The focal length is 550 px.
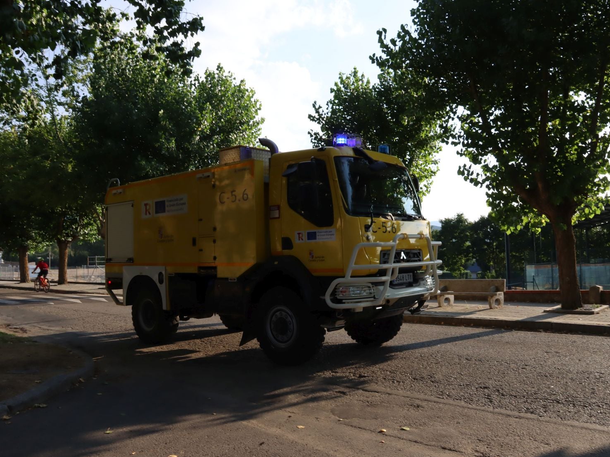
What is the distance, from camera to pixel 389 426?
16.4 feet

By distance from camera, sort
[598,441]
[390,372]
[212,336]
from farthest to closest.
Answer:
[212,336], [390,372], [598,441]

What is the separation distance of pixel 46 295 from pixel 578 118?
23.5 m

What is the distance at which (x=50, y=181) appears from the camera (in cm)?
2730

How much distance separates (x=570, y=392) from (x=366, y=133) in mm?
16076

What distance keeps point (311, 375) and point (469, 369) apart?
2.08 m

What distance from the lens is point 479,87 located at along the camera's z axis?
14051 mm

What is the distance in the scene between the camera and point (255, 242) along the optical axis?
8053 mm

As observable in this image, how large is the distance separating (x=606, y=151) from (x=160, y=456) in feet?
43.1

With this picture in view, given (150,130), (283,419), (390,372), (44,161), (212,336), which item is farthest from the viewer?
(44,161)

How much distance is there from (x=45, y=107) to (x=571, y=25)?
491 inches

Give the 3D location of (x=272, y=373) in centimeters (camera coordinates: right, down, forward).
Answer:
(-43, 196, 742)

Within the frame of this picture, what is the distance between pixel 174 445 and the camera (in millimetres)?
4659

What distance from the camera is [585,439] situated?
4547 mm

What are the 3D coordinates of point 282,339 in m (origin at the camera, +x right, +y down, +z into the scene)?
(-0.31, 1.55, 7.73)

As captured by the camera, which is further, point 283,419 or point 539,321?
point 539,321

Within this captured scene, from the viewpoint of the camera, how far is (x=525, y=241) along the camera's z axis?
5872 cm

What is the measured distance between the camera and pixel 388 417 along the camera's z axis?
530cm

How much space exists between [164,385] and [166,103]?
1714cm

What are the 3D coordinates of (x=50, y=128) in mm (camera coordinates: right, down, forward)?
(-12454, -4890, 27291)

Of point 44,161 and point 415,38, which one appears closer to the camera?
point 415,38

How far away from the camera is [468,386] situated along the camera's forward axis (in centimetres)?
639

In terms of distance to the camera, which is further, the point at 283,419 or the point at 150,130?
the point at 150,130
